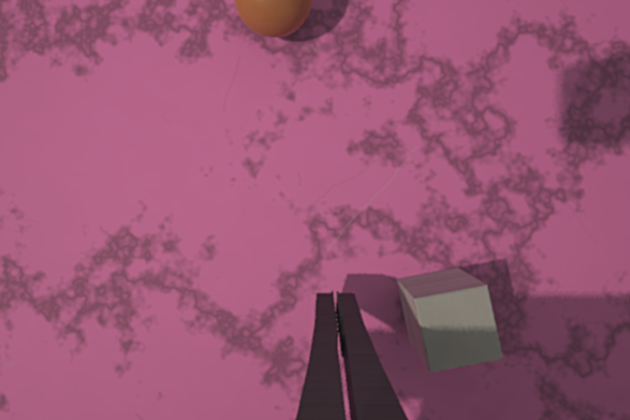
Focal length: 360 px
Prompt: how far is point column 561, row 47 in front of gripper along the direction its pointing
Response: It's 1.7 inches.

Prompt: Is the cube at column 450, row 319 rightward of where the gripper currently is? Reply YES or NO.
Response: YES.

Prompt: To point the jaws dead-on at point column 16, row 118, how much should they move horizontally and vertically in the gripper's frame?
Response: About 4.5 inches to the left and 1.9 inches up.

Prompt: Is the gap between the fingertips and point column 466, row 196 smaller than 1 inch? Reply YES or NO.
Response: NO.

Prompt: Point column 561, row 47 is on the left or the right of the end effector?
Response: Point column 561, row 47? right.

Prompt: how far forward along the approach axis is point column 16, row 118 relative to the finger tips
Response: I'd say 1.4 inches.

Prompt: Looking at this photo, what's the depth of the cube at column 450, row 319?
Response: It's about 4.1 inches away.

